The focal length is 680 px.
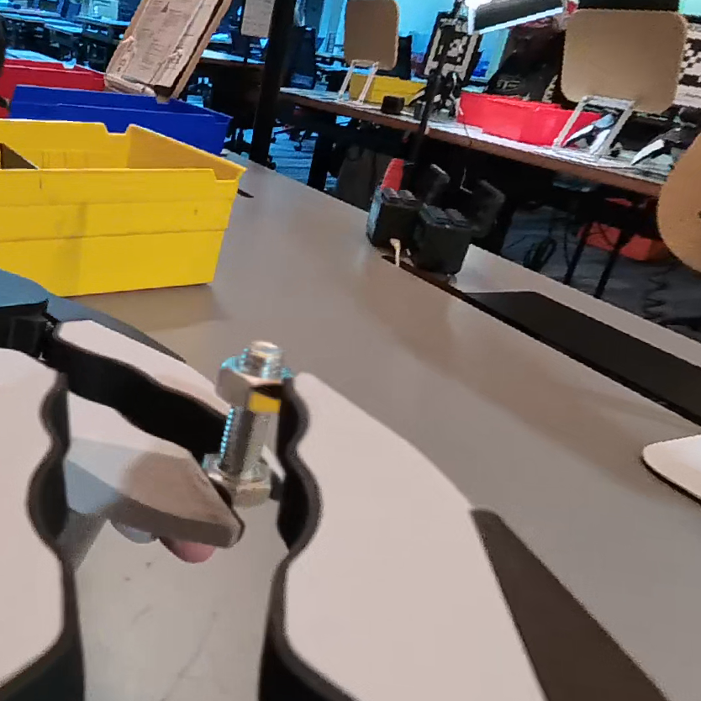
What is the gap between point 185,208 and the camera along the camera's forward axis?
0.55 metres

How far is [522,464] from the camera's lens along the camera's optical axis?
0.44 metres

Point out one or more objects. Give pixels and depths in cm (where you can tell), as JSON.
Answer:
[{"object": "yellow bin", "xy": [95, 221], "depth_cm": 49.9}, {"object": "blue bin", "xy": [122, 117]}, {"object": "bolt", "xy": [248, 435], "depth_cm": 15.6}]

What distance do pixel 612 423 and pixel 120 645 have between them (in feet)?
1.28

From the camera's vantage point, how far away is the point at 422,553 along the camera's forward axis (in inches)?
3.53

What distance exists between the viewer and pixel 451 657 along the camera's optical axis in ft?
0.25

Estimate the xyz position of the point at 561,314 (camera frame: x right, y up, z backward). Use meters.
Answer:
(0.190, 0.028, -0.740)

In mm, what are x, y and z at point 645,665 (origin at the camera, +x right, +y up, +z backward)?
(115, -131, -305)

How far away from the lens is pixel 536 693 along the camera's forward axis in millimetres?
73

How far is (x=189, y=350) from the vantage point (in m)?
0.48

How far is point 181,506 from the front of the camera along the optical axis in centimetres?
14.6

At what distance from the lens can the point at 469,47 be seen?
11.652 ft
